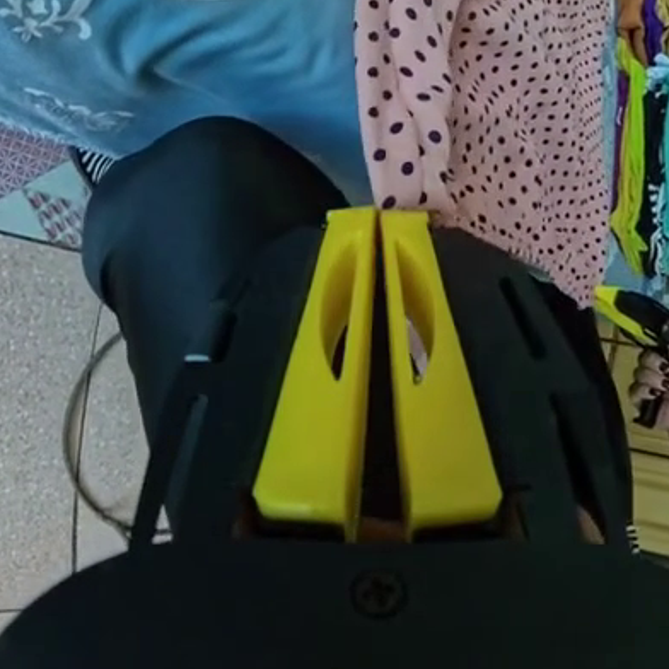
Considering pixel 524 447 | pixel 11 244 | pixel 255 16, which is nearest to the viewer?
pixel 524 447

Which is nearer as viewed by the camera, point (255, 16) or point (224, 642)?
point (224, 642)

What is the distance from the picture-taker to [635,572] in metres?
0.052

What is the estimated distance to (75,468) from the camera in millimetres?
1017

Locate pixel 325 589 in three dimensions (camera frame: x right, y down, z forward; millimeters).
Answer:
(-2, 31, 56)

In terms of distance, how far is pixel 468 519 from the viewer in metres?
0.067

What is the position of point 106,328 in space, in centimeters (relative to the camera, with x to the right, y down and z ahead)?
(-49.9, 0.3, 99.8)

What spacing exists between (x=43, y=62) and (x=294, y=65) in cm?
18.6

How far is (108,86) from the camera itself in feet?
1.025

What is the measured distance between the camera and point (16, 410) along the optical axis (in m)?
0.889

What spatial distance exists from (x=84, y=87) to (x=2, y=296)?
2.255 ft

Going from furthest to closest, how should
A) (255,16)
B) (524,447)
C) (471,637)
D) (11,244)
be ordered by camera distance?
(11,244) > (255,16) > (524,447) > (471,637)

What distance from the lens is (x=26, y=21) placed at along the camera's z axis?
0.215 meters

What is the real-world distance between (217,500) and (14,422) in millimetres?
1064

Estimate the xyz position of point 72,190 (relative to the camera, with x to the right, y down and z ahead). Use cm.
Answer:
(-54.2, -26.9, 87.1)

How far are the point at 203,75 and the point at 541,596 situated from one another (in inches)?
13.79

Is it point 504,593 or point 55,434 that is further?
point 55,434

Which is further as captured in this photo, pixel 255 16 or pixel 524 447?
pixel 255 16

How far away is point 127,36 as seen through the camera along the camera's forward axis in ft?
0.819

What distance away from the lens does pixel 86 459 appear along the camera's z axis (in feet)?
3.385

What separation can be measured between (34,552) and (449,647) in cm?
126.2

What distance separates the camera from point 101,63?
0.272 metres

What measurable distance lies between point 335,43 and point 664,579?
0.350 metres
